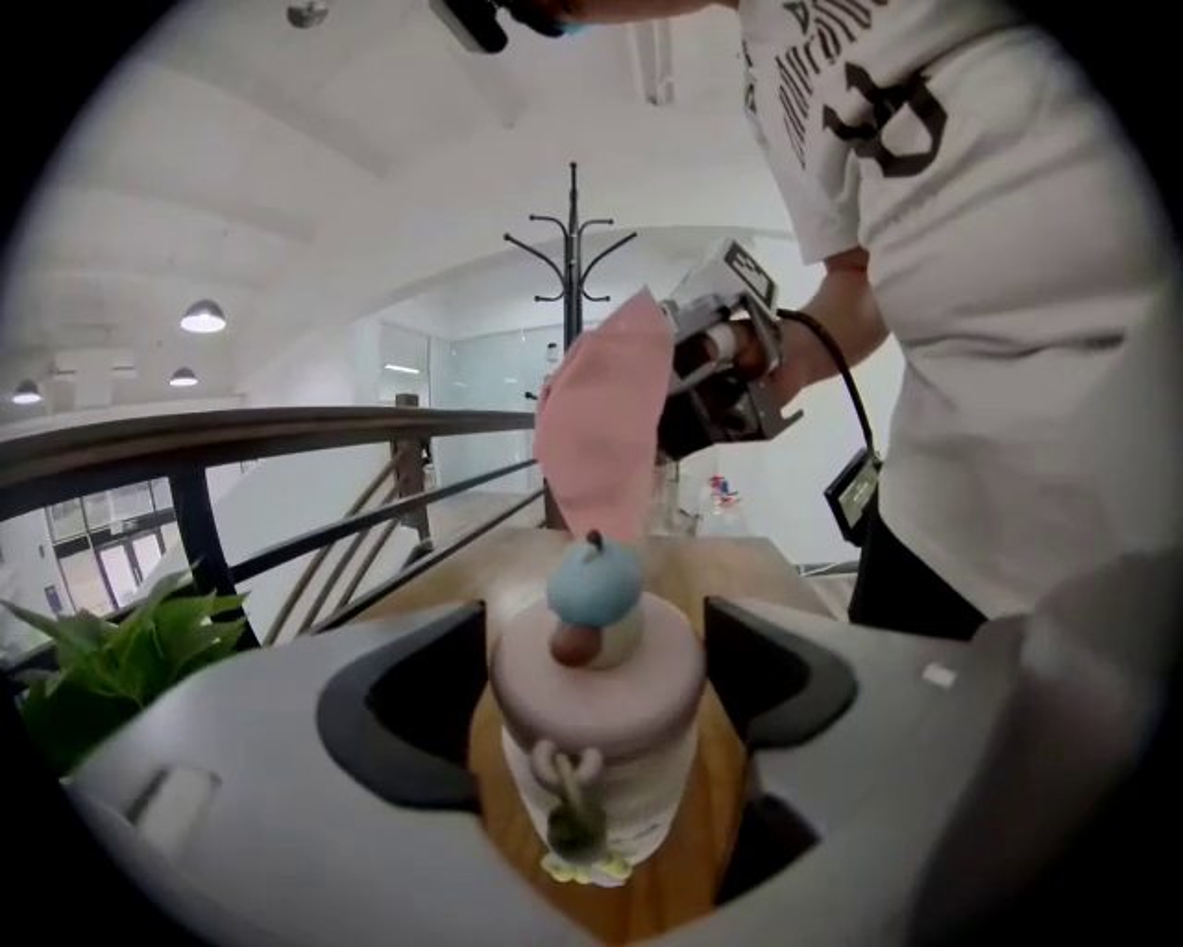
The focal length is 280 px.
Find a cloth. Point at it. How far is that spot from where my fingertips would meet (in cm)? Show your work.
Where the fingertips would meet: at (616, 597), depth ≈ 11.0 cm
Cloth: at (601, 405), depth ≈ 12.5 cm
Forward = object depth - fingertip depth = 12.5 - 11.0 = 1.5 cm
Right of the fingertips ≈ -0.6 cm
Down from the fingertips ≈ -8.3 cm
Distance = sqrt(forward^2 + right^2 + down^2) = sqrt(1.5^2 + (-0.6)^2 + (-8.3)^2) = 8.5 cm
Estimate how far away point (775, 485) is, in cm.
189.0
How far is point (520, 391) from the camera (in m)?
3.71
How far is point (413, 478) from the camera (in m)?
2.13
